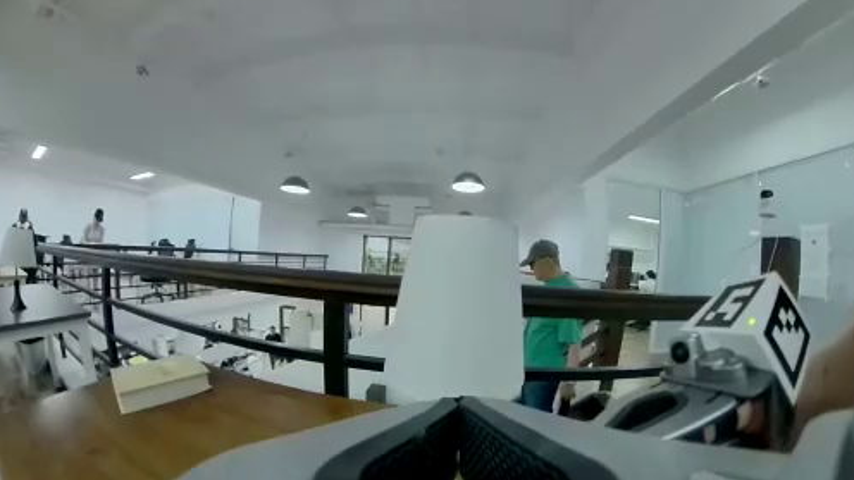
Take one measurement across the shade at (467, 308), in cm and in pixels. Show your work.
Real size ≈ 12.6 cm
Edges: (398, 308), (520, 308)
Size in the image = 520 - 398 = 122 px
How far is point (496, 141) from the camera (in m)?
4.631
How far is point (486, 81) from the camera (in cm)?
309.9
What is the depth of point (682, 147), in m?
2.877
